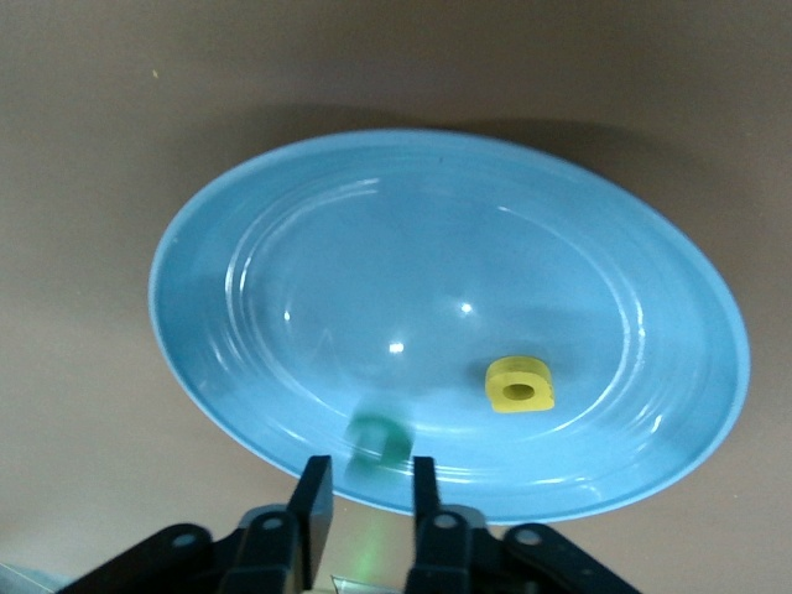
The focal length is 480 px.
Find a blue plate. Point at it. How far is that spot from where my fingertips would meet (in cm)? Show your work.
Where the fingertips would meet: at (369, 483), depth: about 16.4 cm
Blue plate: at (342, 285), depth: about 16.6 cm
Ahead = object depth - fingertip depth = 16.6 - 16.4 = 0.2 cm
Right of the fingertips: about -1.0 cm
Down from the fingertips: about -6.8 cm
Straight-line distance = sqrt(ahead^2 + right^2 + down^2) = sqrt(0.2^2 + (-1.0)^2 + (-6.8)^2) = 6.9 cm
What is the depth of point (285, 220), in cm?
14.9
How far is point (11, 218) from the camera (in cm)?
18.3
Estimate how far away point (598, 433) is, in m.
0.189
